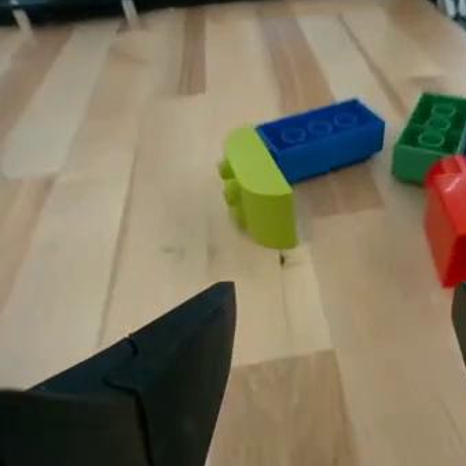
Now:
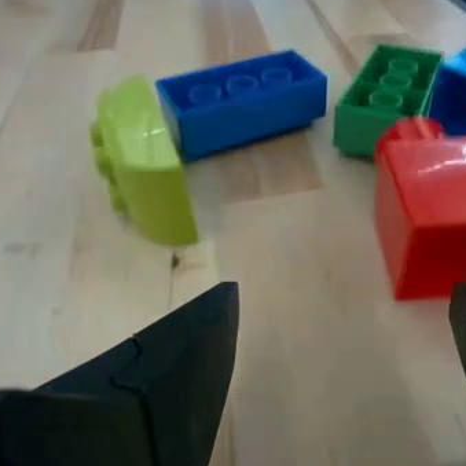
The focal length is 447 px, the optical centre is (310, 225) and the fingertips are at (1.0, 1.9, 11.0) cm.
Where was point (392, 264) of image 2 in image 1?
[440, 262]
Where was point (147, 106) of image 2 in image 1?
[259, 148]
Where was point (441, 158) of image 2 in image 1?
out of view
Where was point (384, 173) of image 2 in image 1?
[432, 198]
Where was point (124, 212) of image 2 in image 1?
[243, 225]
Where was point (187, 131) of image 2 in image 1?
[283, 164]
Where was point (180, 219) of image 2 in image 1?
[287, 230]
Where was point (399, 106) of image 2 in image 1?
[441, 144]
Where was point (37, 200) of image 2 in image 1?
[174, 215]
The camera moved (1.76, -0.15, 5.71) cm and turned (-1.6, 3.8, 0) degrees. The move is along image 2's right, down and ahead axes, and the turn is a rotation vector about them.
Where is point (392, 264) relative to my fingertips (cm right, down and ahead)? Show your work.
In image 1: (440, 262)
Lens distortion: small
Without the rotation = (440, 262) rotated by (1.6, -3.8, 0) degrees = (408, 249)
Disparity in x = 408 − 392 = 16 px
Pixels from centre = 408 − 310 = 98 px
Depth = (focal length × move right − pixels from centre × move ahead) / disparity = (447 × 1.76 − 98 × 5.71) / 16 = (786.72 − 559.58) / 16 = 227.14 / 16 = 14.2 cm
Right of the camera = (x − centre x) × depth / focal length = (392 − 310) × 14.2 / 447 = 2.6 cm
Down from the camera = (y − centre y) × depth / focal length = (264 − 225) × 14.2 / 447 = 1.2 cm
From the fingertips = (right, down, depth) − fingertips = (2.6, 1.2, 14.2) − (1.0, 1.9, 11.0) = (1.6, -0.7, 3.2) cm
Between the fingers? no
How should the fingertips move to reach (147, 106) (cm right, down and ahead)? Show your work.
In image 1: (259, 148)
Lens distortion: small
Without the rotation = (259, 148) rotated by (1.6, -3.8, 0) degrees = (228, 134)
Disparity in x = 228 − 147 = 81 px
Pixels from centre = 228 − 310 = -82 px
Depth = (focal length × move right − pixels from centre × move ahead) / disparity = (447 × 1.76 − (-82) × 5.71) / 81 = (786.72 − (-468.22)) / 81 = 1254.94 / 81 = 15.5 cm
Right of the camera = (x − centre x) × depth / focal length = (147 − 310) × 15.5 / 447 = -5.7 cm
Down from the camera = (y − centre y) × depth / focal length = (106 − 225) × 15.5 / 447 = -4.1 cm
From the fingertips = (right, down, depth) − fingertips = (-5.7, -4.1, 15.5) − (1.0, 1.9, 11.0) = (-6.7, -6.0, 4.5) cm
Between the fingers? no
